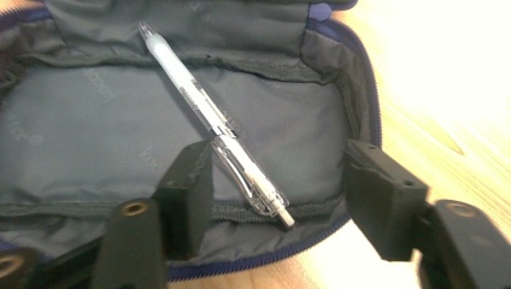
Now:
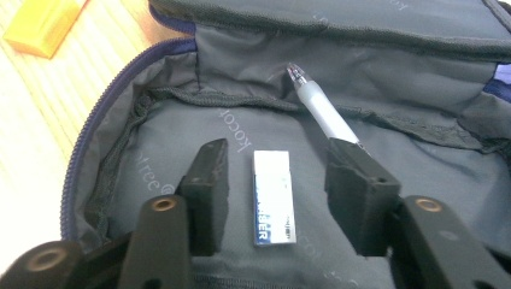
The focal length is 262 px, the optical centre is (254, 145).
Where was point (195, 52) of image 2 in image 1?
[51, 18]
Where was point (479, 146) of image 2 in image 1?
[318, 78]
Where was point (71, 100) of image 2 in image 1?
out of view
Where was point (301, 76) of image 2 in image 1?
[150, 32]
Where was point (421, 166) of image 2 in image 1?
[263, 99]
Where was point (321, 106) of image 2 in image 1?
[164, 55]
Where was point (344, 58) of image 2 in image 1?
[184, 12]
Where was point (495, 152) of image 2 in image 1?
[331, 82]
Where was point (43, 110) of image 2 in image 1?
out of view
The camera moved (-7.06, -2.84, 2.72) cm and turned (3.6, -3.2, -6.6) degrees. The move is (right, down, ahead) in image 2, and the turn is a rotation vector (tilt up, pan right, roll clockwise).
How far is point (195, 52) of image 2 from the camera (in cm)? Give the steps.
Match in image 1: (51, 18)
Lens distortion: small
Without the rotation = (51, 18) rotated by (-3.6, 3.2, 6.6) degrees = (93, 22)
Disparity in x = 93 - 195 = -102 px
Pixels from centre = 93 - 254 = -161 px
Depth = (focal length · move right - pixels from centre · move ahead) / disparity = (262 · (-7.06) - (-161) · 2.72) / (-102) = (-1849.72 - (-437.92)) / (-102) = -1411.8 / (-102) = 13.8 cm
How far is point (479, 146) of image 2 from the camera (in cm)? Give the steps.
Match in image 1: (318, 78)
Lens distortion: small
Without the rotation = (318, 78) rotated by (-3.6, 3.2, 6.6) degrees = (339, 103)
Disparity in x = 339 - 479 = -140 px
Pixels from centre = 339 - 254 = 85 px
Depth = (focal length · move right - pixels from centre · move ahead) / disparity = (262 · (-7.06) - 85 · 2.72) / (-140) = (-1849.72 - 231.2) / (-140) = -2080.92 / (-140) = 14.9 cm
